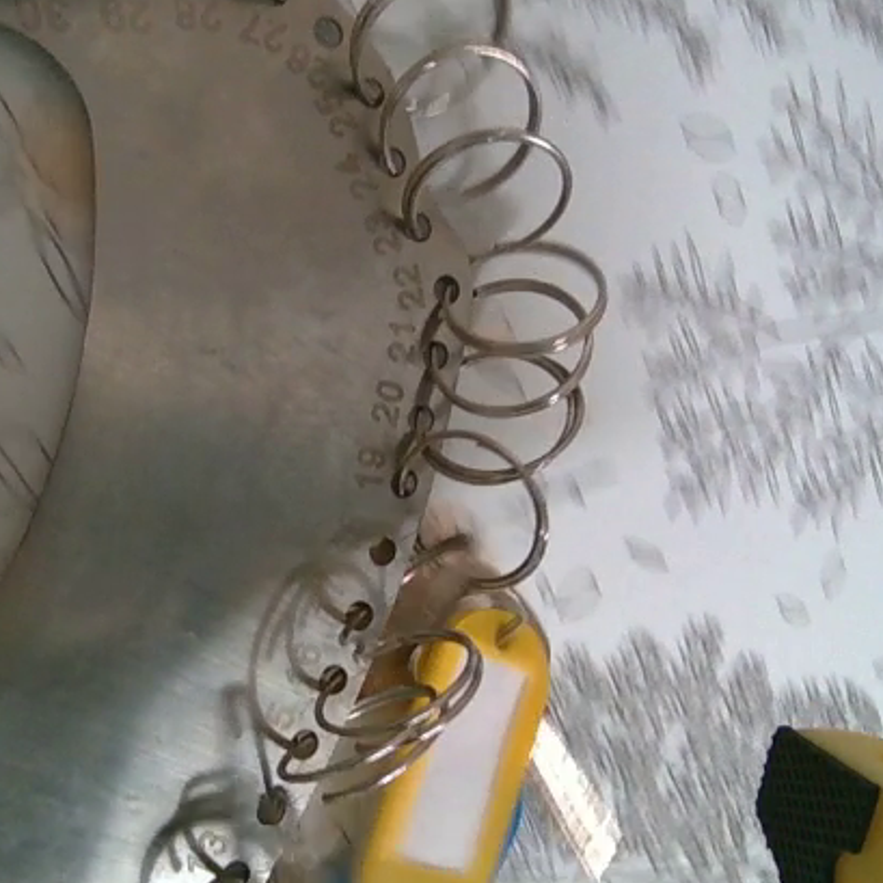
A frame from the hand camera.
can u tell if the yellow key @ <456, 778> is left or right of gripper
right
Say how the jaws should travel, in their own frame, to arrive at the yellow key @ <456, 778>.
1.6 cm to the right, then 2.2 cm down, then 2.0 cm forward
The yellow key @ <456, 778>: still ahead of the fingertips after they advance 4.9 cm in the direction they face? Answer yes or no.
no
